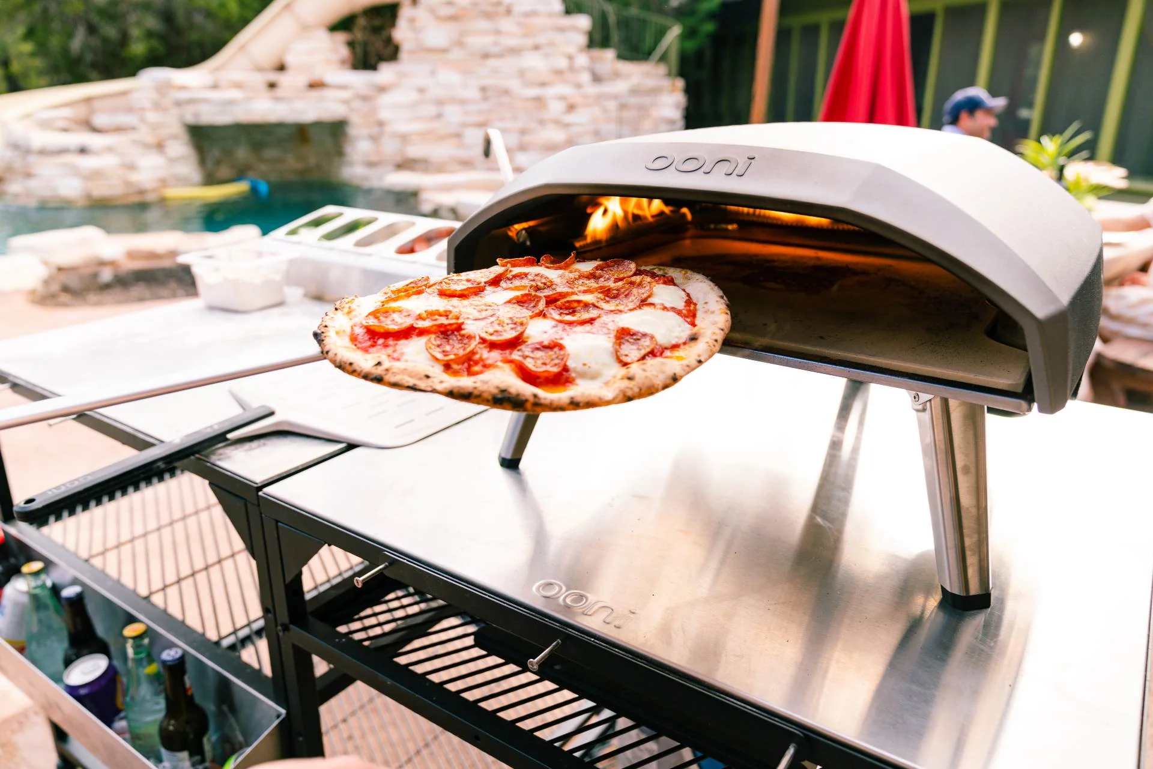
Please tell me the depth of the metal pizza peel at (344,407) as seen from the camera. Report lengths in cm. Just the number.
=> 94.6
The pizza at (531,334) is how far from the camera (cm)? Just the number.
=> 66.9
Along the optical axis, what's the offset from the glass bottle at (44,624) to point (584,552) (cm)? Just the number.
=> -29.0
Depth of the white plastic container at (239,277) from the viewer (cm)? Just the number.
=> 131.6
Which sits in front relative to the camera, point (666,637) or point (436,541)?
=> point (666,637)
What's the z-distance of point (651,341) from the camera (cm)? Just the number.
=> 64.6
